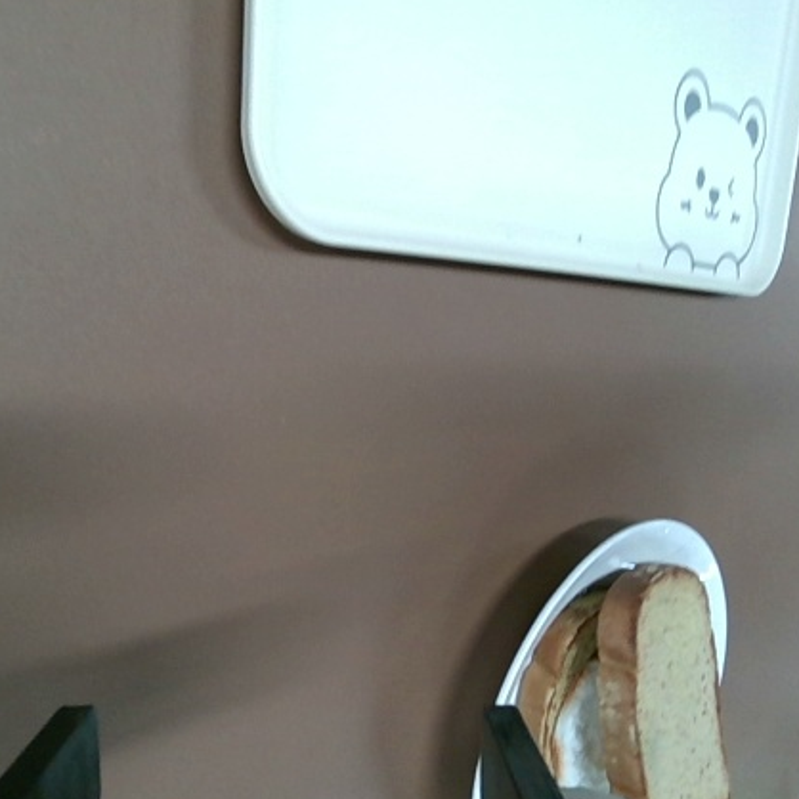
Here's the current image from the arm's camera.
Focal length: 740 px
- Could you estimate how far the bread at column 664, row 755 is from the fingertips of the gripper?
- Roughly 26.4 cm.
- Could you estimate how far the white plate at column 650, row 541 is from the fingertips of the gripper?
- Roughly 27.5 cm.
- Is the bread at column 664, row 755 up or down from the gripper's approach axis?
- Down.
